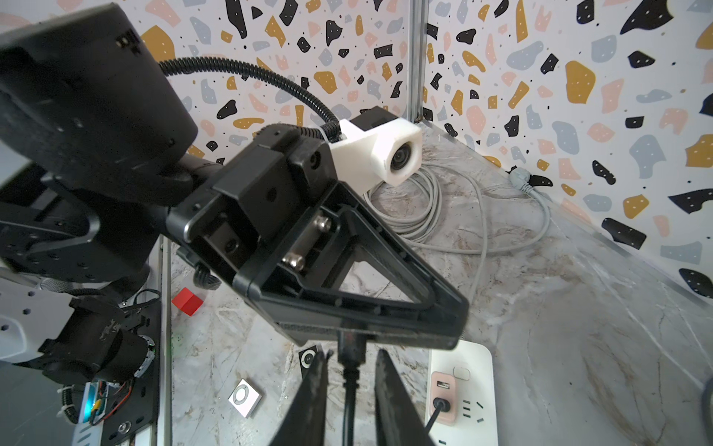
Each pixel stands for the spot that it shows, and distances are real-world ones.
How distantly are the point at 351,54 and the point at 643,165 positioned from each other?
1.839ft

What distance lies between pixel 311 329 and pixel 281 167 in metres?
0.065

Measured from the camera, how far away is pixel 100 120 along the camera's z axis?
99 mm

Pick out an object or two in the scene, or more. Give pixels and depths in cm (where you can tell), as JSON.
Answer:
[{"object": "black cable plug", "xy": [350, 347]}, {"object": "pink charger", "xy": [443, 394], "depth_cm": 25.9}]

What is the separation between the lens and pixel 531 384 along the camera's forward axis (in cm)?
31.4

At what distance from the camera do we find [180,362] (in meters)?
0.399

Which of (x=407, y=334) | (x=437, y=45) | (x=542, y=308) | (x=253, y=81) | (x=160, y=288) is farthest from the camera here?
(x=437, y=45)

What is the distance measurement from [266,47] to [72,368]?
56.6 centimetres

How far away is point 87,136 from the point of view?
3.96 inches

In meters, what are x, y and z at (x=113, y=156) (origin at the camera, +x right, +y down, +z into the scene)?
(-0.102, -0.026, 0.107)

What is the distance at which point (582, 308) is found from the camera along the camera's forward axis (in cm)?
35.8

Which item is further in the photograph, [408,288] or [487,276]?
[487,276]

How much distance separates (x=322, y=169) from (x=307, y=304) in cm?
5.4

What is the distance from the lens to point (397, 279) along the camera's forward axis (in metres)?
0.118

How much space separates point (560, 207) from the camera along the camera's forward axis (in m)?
0.473

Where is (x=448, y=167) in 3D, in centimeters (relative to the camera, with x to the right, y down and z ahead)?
(22.2, -11.4, 56.9)

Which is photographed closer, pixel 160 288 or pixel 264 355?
pixel 264 355

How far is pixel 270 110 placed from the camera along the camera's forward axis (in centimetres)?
58.1
